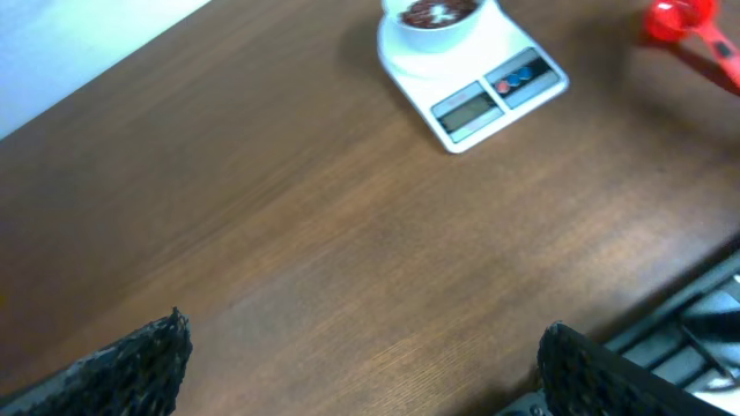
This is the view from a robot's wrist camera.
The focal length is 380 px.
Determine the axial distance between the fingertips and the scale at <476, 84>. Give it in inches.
For the fingertips to be even with the scale at <476, 84>, the arm must advance 14.8 in.
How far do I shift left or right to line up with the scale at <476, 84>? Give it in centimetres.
The off-center distance of the scale at <476, 84> from the gripper centerline is 12.1 cm right.
